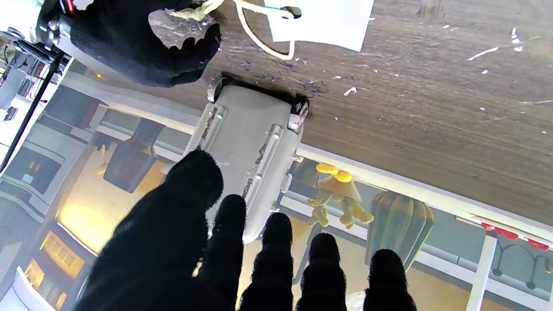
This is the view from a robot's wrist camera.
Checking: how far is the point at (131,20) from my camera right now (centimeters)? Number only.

22.6

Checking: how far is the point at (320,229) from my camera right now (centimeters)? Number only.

54.5

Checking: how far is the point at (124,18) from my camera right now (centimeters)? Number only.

22.6

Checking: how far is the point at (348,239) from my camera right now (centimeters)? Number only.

52.1

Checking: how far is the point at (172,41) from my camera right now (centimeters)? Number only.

44.1

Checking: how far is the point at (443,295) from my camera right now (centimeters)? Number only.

46.2

